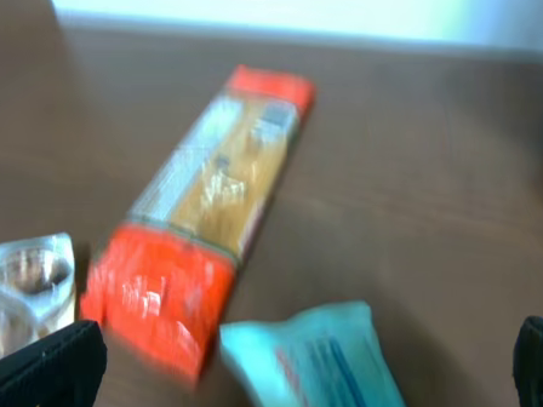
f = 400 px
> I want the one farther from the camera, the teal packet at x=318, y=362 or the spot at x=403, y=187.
spot at x=403, y=187
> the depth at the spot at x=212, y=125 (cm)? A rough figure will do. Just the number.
35
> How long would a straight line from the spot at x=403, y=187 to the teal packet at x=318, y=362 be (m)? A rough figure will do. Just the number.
0.19
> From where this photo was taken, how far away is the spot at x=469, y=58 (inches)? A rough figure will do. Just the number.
19
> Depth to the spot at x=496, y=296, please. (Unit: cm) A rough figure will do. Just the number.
24
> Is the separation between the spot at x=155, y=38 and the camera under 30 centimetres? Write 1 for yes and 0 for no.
0
